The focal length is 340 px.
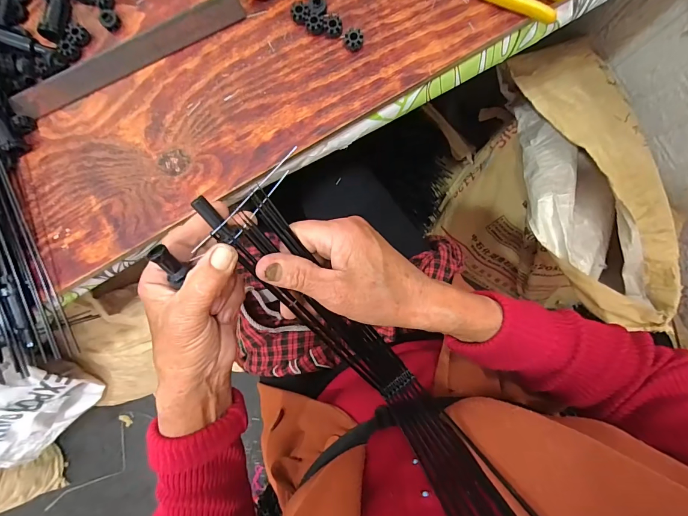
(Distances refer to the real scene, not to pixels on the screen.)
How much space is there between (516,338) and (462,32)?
1.014 ft

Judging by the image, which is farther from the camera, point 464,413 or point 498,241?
point 498,241

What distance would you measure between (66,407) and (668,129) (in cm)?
148.6

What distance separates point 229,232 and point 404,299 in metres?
0.126

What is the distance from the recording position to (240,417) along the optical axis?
28.4 centimetres

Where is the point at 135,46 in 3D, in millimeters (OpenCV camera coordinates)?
(-214, -217, 347)

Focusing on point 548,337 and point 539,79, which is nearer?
point 548,337

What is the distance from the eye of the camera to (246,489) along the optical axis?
1.024 feet

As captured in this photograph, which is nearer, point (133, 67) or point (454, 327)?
point (454, 327)

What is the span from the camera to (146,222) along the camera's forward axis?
0.364 metres

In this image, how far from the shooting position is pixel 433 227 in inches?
40.90

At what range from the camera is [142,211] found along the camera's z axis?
36.5cm

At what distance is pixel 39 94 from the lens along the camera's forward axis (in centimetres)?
35.7

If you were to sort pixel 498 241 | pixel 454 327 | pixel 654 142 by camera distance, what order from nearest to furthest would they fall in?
pixel 454 327, pixel 654 142, pixel 498 241

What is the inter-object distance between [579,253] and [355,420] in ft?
1.460

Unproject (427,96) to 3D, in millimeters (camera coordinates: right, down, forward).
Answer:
(94, -180, 378)

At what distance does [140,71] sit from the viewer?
36.3 centimetres

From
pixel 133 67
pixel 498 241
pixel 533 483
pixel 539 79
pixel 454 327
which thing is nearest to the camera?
pixel 533 483

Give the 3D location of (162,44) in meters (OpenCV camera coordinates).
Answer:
(-0.187, -0.221, 0.350)

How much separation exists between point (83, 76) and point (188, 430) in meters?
0.375

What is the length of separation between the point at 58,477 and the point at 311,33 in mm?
1617

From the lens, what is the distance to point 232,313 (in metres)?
0.262

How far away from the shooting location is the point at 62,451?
1185 millimetres
